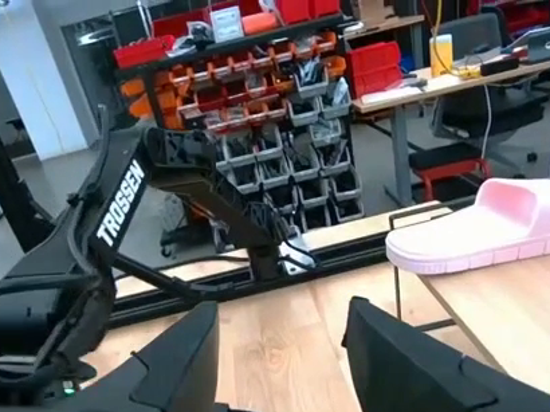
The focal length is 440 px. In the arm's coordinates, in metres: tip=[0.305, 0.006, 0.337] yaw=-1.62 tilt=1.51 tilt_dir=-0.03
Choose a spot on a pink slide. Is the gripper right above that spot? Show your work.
Pink slide: pixel (519, 222)
Where the gripper would land: below the image
Offset right in the image: about 0.237 m
Offset up in the image: about 0.315 m
Image right, in the arm's axes = (cos(yaw), sin(yaw)) = (cos(-1.62), sin(-1.62)) = (-0.049, -0.999)
Image up, in the arm's axes = (-sin(yaw), cos(yaw)) = (0.999, -0.049)
Move = offset right * image right + offset up * image up = 0.237 * (-0.049, -0.999) + 0.315 * (0.999, -0.049) = (0.303, -0.252) m
New position = tip + move = (0.305, 0.006) + (0.303, -0.252) = (0.608, -0.246) m
Length of the move = sqrt(0.303^2 + (-0.252)^2) = 0.394 m
Lined up (within 0.02 m)? 0.394 >= 0.02, so no
